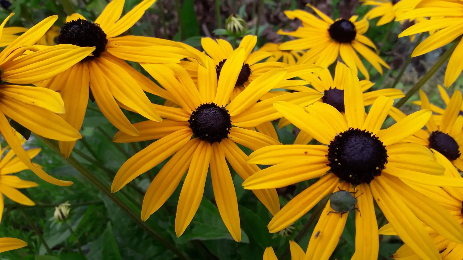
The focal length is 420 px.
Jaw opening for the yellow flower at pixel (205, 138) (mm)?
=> 63
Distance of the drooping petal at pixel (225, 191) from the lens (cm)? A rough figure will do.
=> 13
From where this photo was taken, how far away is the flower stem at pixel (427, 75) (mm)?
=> 171
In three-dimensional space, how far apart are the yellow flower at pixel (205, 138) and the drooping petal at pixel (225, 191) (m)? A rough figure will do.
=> 0.02
